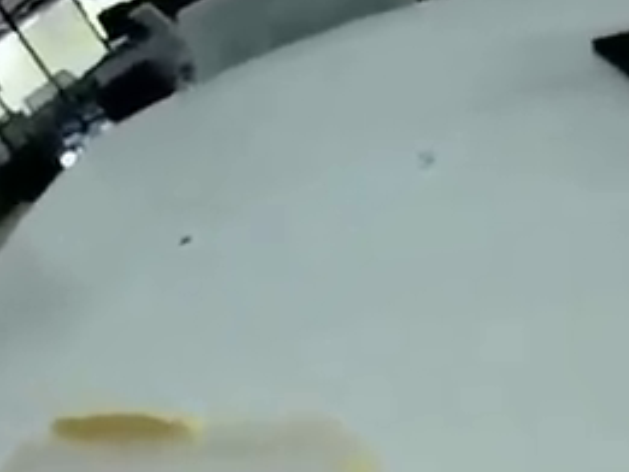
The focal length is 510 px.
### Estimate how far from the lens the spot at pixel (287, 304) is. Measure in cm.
The depth is 30.8 cm.

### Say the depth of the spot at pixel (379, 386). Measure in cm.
Somewhere near 23.2 cm.

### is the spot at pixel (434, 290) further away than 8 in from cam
yes

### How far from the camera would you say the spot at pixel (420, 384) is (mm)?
The camera is 224 mm from the spot at pixel (420, 384).

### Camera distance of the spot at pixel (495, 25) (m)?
Somewhere near 0.592 m.

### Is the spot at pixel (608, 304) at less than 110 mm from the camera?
no

